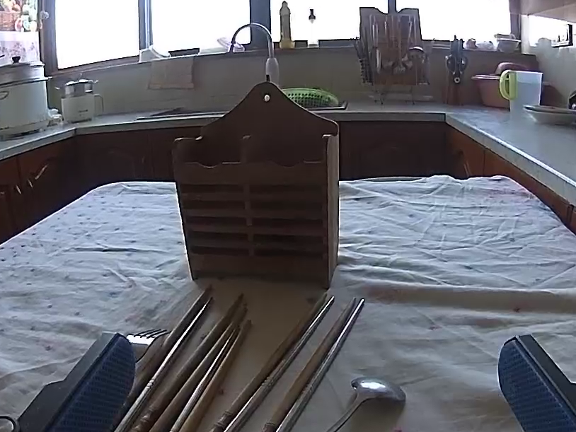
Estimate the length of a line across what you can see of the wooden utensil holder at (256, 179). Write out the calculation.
Real size ~ 18.8 cm
Opposite edges: (254, 277), (256, 85)
Size in the image = sqrt((256 - 254)**2 + (277 - 85)**2) = 192 px
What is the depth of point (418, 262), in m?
0.43
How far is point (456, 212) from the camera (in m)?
0.58
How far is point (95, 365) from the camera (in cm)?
8.5
